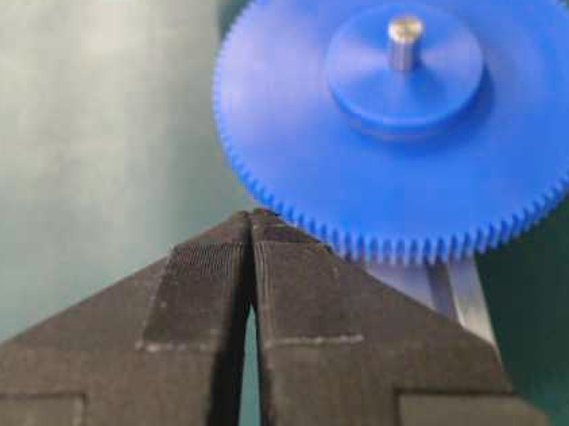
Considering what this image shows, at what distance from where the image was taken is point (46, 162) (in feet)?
1.333

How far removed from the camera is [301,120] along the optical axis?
13.38 inches

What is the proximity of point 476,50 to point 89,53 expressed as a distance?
0.199 m

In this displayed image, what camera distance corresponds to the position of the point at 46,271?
0.377m

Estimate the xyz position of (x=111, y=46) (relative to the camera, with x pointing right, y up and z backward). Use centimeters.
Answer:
(-8.7, 8.4, -43.9)

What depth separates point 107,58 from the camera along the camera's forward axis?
435 millimetres

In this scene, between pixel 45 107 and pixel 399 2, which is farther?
pixel 45 107

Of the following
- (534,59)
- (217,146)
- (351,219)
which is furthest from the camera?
(217,146)

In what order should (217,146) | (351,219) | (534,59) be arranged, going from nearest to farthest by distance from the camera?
(351,219)
(534,59)
(217,146)

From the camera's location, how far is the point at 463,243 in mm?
310

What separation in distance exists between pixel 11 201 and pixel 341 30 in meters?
0.169

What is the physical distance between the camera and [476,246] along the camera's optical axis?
0.318m

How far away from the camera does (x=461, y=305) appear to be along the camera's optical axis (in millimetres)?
329

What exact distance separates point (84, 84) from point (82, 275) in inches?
4.16

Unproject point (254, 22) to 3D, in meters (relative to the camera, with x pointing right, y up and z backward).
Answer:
(-0.013, 0.080, -0.365)

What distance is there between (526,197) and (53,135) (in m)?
0.222

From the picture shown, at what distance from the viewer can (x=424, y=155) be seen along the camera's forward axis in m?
0.328

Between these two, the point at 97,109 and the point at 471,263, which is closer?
the point at 471,263

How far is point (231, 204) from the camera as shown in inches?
15.18

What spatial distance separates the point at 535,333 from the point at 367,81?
0.118m

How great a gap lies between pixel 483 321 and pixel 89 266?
16.7 cm

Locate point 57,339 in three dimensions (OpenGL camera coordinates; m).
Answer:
(-0.024, -0.013, -0.093)

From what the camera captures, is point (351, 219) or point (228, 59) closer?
point (351, 219)
